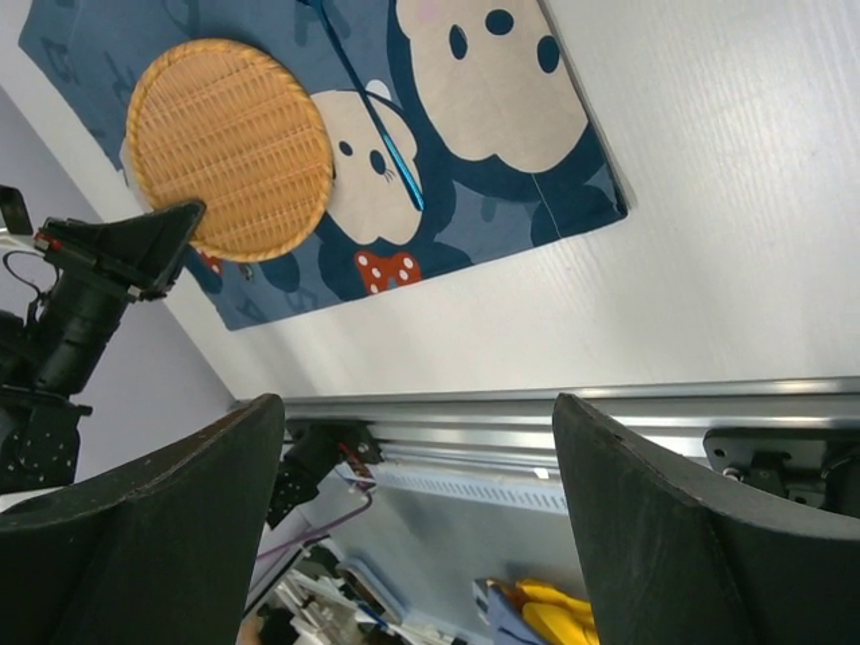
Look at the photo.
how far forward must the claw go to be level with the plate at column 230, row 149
32.8 centimetres
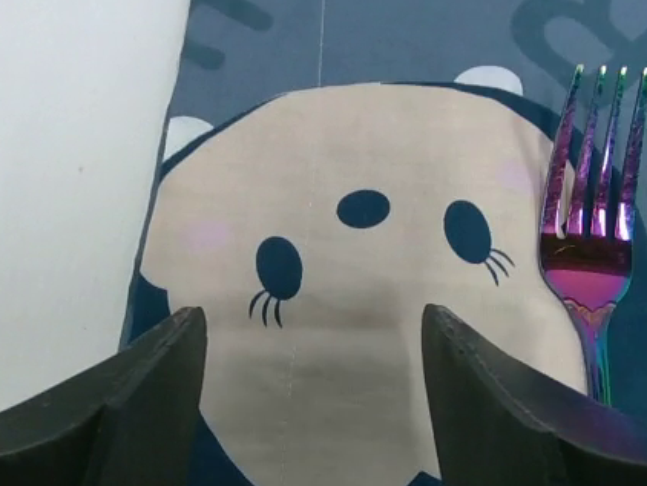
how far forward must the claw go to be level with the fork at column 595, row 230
3.3 centimetres
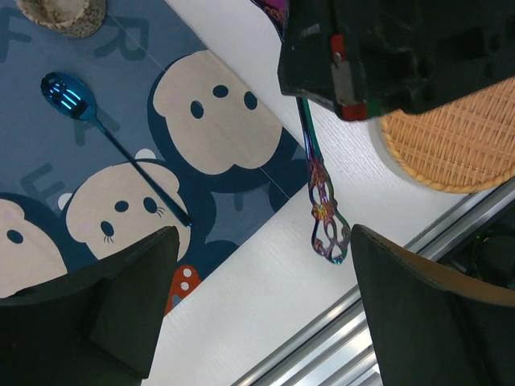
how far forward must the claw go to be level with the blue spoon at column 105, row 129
18.5 centimetres
